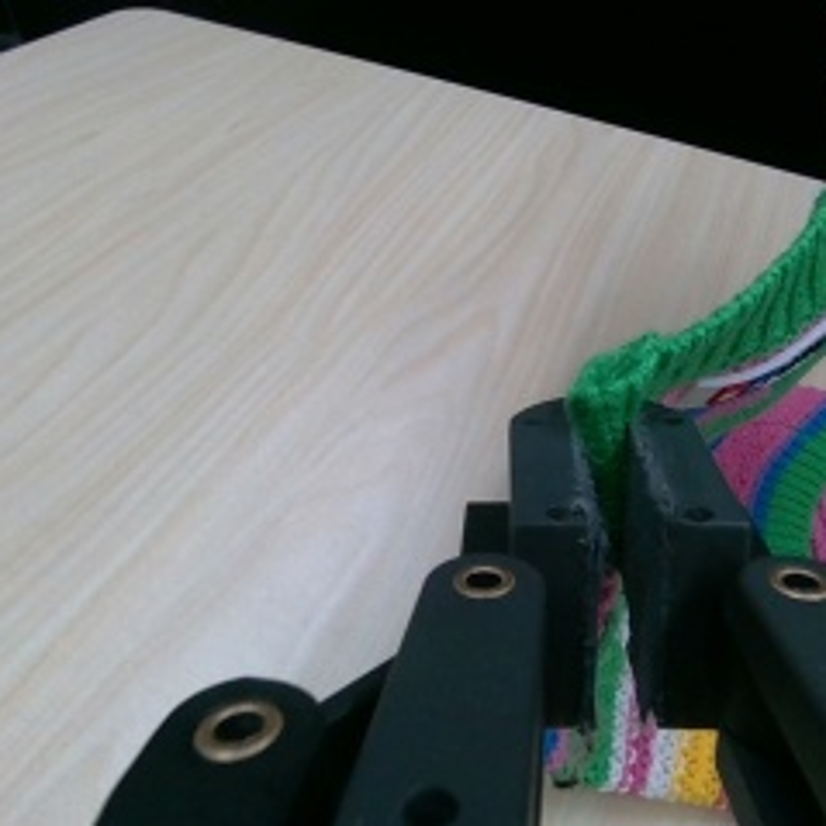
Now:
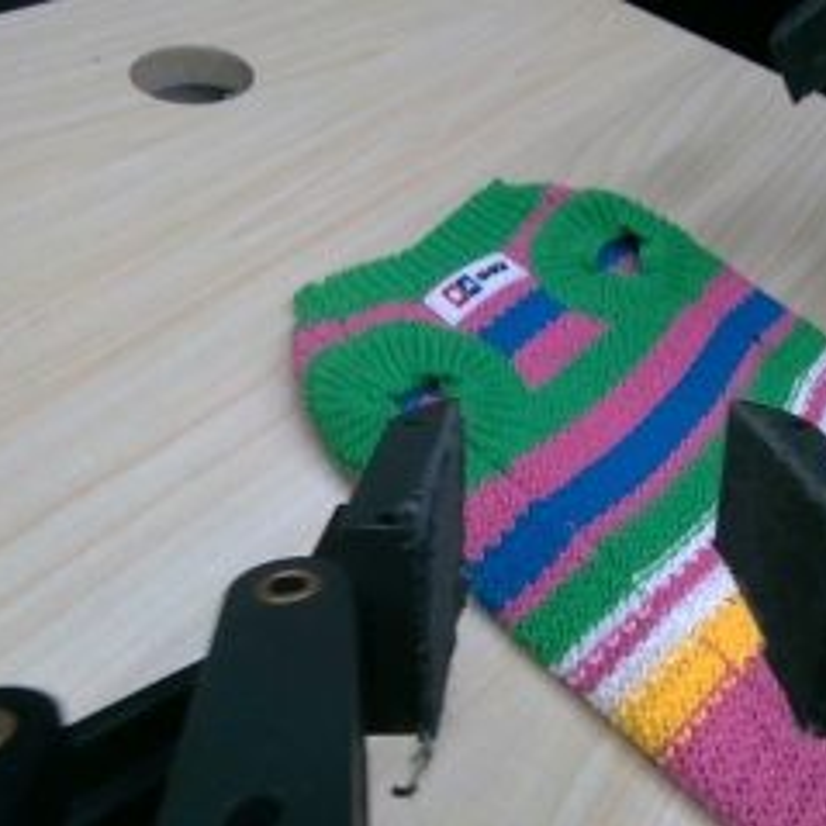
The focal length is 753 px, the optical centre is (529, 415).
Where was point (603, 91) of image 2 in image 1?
[311, 129]
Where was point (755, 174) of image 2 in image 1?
[450, 171]
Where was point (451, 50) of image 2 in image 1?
[168, 119]
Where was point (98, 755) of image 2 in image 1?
on the gripper
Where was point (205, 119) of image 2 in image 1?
out of view
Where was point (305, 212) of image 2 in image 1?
[37, 275]
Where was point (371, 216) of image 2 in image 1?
[99, 267]
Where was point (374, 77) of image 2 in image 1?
[96, 154]
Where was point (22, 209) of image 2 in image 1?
out of view
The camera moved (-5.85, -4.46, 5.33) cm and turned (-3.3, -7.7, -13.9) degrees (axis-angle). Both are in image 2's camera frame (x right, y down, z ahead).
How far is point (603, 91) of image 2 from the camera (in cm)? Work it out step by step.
Match in image 1: (311, 129)
Lens distortion: small
Corrected for the turn = (311, 129) rotated by (3.3, 7.7, 13.9) degrees = (492, 53)
Shift in x = 492 - 603 = -111 px
Pixels from centre = 492 - 529 = -37 px
Depth = (focal length * move right - pixels from centre * move ahead) / shift = (753 * (-5.85) - (-37) * 5.33) / (-111) = (-4405.05 - (-197.21)) / (-111) = -4207.84 / (-111) = 37.9 cm
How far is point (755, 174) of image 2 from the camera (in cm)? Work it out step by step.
Match in image 1: (450, 171)
Lens distortion: small
Corrected for the turn = (450, 171) rotated by (3.3, 7.7, 13.9) degrees = (617, 123)
Shift in x = 617 - 755 = -138 px
Pixels from centre = 617 - 529 = 88 px
Depth = (focal length * move right - pixels from centre * move ahead) / shift = (753 * (-5.85) - 88 * 5.33) / (-138) = (-4405.05 - 469.04) / (-138) = -4874.09 / (-138) = 35.3 cm
